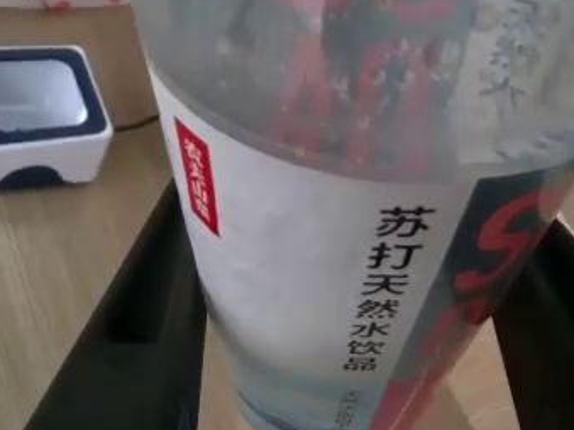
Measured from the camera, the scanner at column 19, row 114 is 38 cm away.
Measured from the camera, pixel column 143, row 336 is 9 cm away.
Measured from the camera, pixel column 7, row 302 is 37 cm away.
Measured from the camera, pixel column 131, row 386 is 8 cm away.
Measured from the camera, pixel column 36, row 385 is 35 cm away.
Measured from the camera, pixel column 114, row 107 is 50 cm away.
